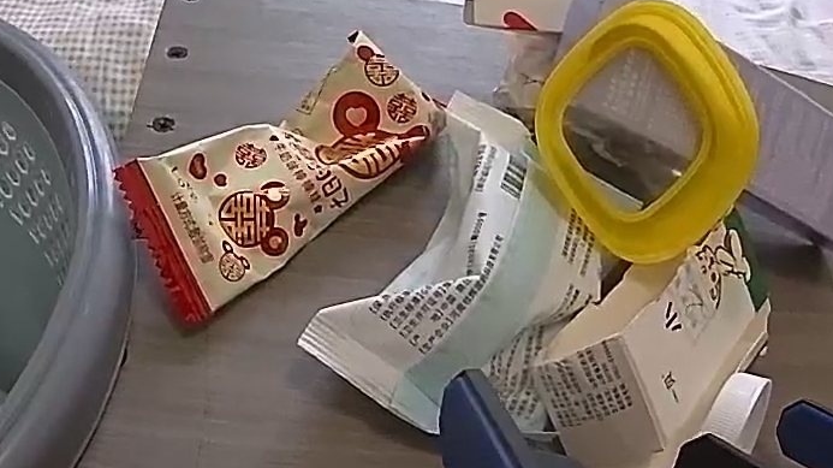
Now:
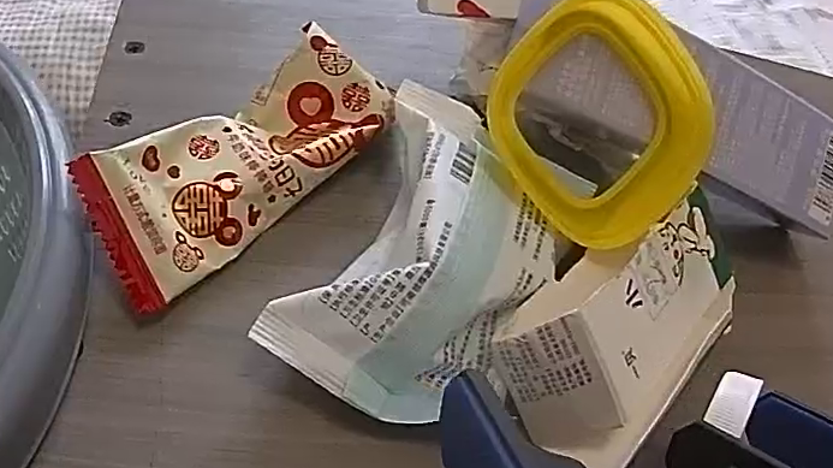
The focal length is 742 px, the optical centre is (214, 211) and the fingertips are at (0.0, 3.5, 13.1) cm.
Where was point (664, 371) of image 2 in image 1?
[702, 394]
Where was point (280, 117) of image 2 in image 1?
[326, 126]
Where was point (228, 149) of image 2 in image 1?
[276, 158]
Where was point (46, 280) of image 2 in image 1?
[92, 286]
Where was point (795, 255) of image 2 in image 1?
[829, 275]
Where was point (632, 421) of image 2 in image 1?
[671, 445]
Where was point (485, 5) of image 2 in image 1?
[530, 18]
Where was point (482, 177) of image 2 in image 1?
[532, 191]
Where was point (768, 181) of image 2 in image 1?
[806, 199]
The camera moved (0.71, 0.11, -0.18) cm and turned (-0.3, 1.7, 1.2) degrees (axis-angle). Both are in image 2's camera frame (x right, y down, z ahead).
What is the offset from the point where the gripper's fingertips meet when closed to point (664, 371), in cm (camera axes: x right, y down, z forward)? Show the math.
Match in image 1: (702, 394)
Lens distortion: too large to triangulate
Depth by eye ≈ 17.5 cm
Right of the camera ≈ 12.5 cm
Down from the camera ≈ 4.4 cm
From the fingertips = (right, down, depth) - fingertips = (12.5, 4.4, 17.5) - (0.0, 3.5, 13.1) = (12.5, 0.9, 4.4) cm
Between the fingers? no
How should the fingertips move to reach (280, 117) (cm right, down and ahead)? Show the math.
Match in image 1: (326, 126)
Lens distortion: small
With the camera's turn undone = (326, 126) rotated by (0.3, -1.7, -1.2) degrees = (302, 120)
Shift in x = 302 - 280 = 22 px
Pixels from centre = 302 - 214 = 88 px
Depth = (focal length × move right - pixels from centre × move ahead) / shift = (742 × 0.71 - 88 × (-0.18)) / 22 = (526.82 - (-15.84)) / 22 = 542.66 / 22 = 24.7 cm
Right of the camera = (x - centre x) × depth / focal length = (280 - 214) × 24.7 / 742 = 2.2 cm
Down from the camera = (y - centre y) × depth / focal length = (117 - 211) × 24.7 / 742 = -3.1 cm
From the fingertips = (right, down, depth) - fingertips = (2.2, -3.1, 24.7) - (0.0, 3.5, 13.1) = (2.2, -6.6, 11.6) cm
Between the fingers? no
